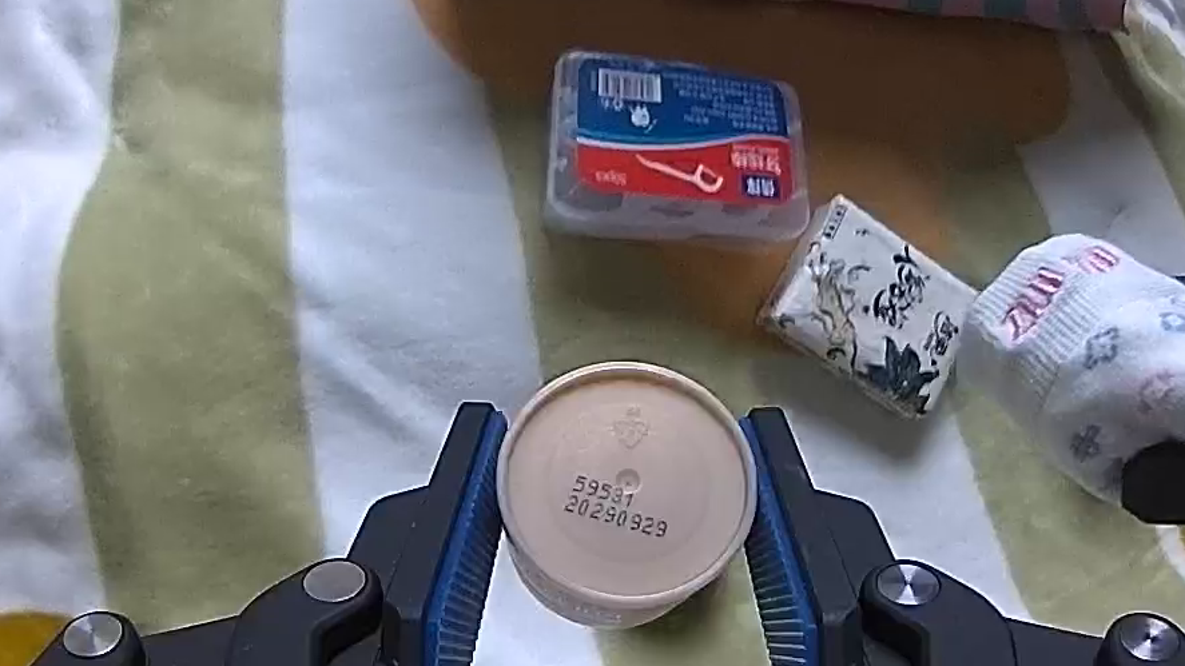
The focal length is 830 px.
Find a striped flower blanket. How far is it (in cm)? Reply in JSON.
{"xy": [20, 142], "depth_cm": 23.6}
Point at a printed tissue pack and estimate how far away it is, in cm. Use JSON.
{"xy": [870, 322], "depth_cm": 24.7}
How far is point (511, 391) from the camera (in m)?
0.232
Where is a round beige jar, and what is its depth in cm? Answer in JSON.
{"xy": [624, 517], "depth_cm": 10.1}
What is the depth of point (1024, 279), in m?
0.160
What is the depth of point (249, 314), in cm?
21.3
